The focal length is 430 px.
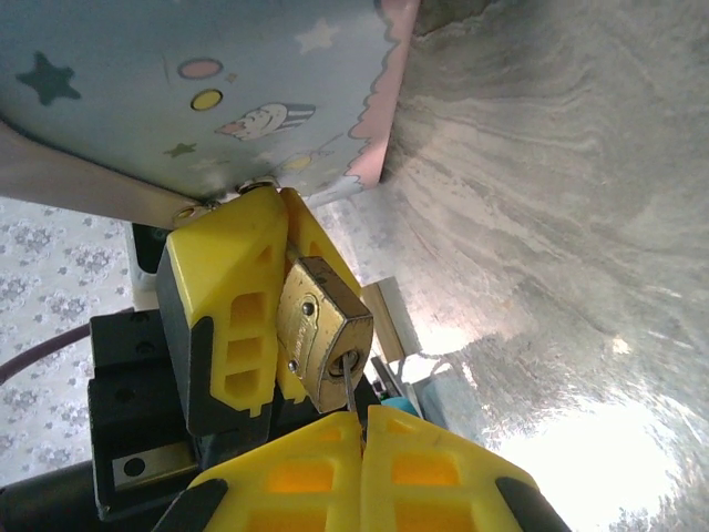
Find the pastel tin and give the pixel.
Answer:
(167, 68)

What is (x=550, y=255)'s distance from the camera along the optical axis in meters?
0.087

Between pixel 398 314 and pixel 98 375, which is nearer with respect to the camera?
pixel 98 375

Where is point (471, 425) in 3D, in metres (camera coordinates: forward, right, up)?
(0.198, 0.053, -0.073)

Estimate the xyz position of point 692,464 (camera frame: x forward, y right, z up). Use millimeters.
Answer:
(68, 54, -32)

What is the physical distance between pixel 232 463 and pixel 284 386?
6.5 cm

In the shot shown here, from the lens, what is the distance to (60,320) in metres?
0.678

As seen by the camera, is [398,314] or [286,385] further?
[398,314]

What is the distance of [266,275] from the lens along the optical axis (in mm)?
115

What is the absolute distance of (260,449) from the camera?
72 mm

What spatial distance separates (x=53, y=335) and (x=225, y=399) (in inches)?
28.18

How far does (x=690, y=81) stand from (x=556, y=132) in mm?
25

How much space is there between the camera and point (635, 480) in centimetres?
8.5

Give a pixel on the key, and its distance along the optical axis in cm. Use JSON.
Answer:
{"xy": [350, 390], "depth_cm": 10.1}

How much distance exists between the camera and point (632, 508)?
90mm

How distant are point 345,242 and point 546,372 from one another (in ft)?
1.169

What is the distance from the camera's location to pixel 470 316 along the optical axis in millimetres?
147

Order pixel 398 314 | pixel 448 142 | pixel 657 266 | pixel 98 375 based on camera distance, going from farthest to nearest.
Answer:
pixel 398 314 → pixel 98 375 → pixel 448 142 → pixel 657 266

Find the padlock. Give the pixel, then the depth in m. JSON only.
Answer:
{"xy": [321, 334], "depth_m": 0.100}

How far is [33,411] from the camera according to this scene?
2.310 feet
